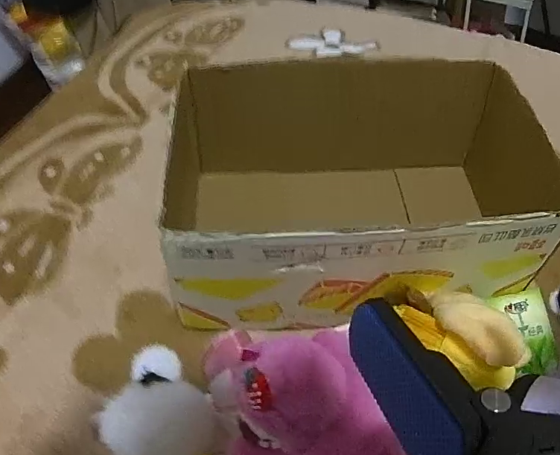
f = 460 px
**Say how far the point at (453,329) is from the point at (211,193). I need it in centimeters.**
That's roughly 22.7 cm.

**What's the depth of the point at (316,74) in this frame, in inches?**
12.4 in or so.

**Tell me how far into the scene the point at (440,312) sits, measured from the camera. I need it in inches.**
8.3 in, roughly.

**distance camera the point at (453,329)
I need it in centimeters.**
Roughly 19.9 cm.

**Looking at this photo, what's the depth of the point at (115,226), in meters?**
Roughly 0.345 m.

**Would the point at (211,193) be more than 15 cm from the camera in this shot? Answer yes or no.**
yes

